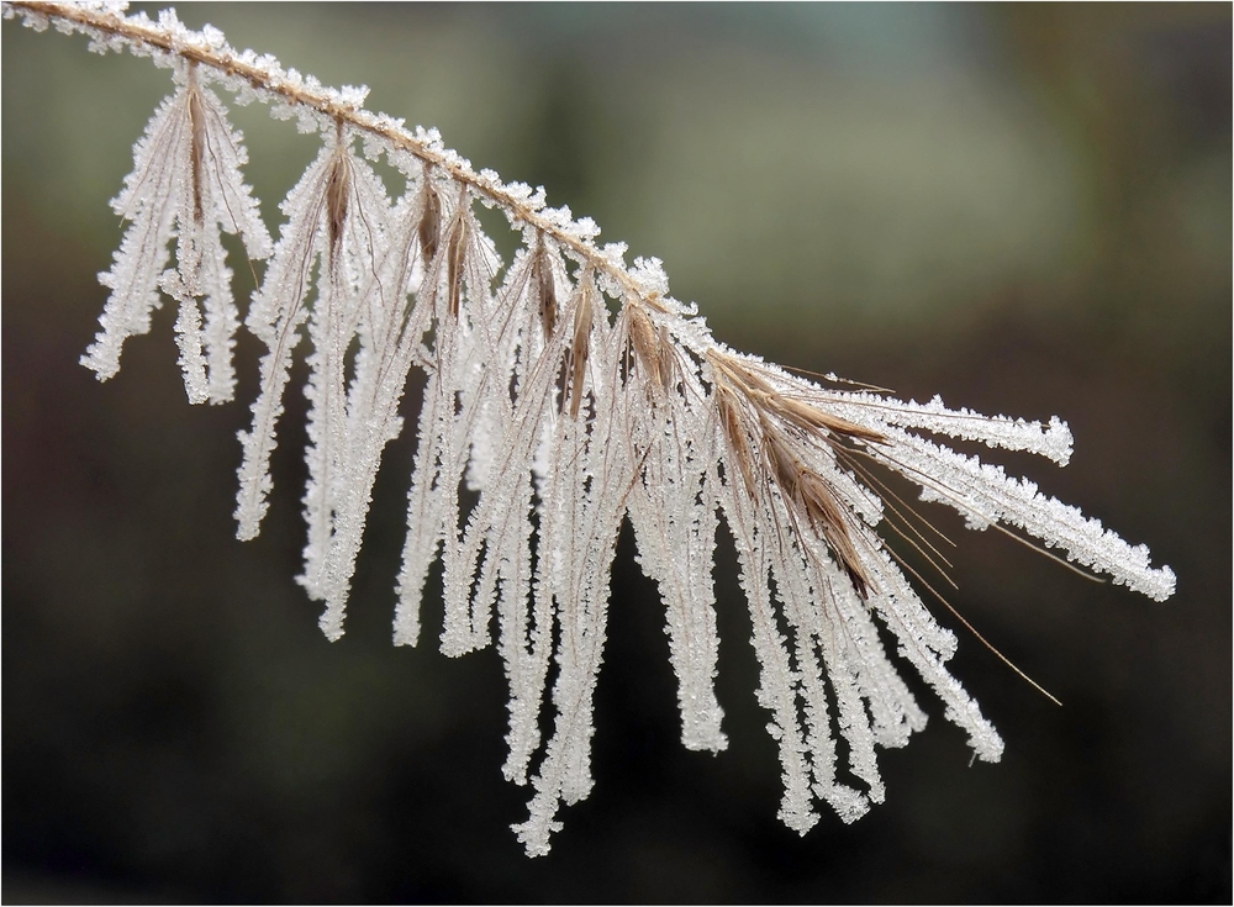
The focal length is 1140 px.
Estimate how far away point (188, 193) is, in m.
0.10
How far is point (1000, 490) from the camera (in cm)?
9.0
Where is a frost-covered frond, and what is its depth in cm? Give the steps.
Location: (195, 219)
Edges: (190, 401), (195, 66)
Span in the image = sqrt((195 - 190)^2 + (401 - 66)^2) = 335 px
Physical span: about 2.9 cm
Depth = focal length * physical span / span in the image = 1140 * 2.9 / 335 = 9.9 cm
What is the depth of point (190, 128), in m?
0.10
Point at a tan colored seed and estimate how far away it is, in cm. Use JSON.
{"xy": [430, 222], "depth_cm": 9.9}
